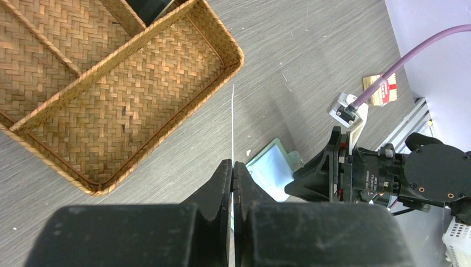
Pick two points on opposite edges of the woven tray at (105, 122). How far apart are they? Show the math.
Real span ≈ 26.3 cm
Opposite edges: (52, 164), (230, 35)
Span in the image = √((230 − 52)² + (164 − 35)²) = 220 px
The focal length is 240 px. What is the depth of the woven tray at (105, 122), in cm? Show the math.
Depth = focal length × real span ÷ span in the image = 240 × 26.3 ÷ 220 = 28.7 cm
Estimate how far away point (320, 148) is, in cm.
48.5
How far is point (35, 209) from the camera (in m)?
0.271
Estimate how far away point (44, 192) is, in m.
0.274
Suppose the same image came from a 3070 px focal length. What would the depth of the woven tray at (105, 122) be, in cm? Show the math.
Depth = focal length × real span ÷ span in the image = 3070 × 26.3 ÷ 220 = 367.0 cm
